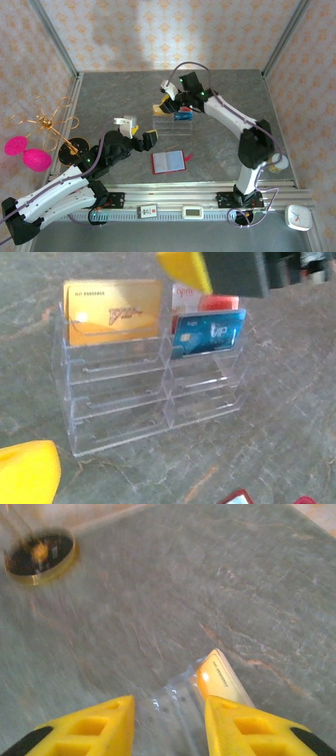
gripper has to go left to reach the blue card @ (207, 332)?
Yes.
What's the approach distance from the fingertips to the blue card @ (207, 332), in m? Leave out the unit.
0.256
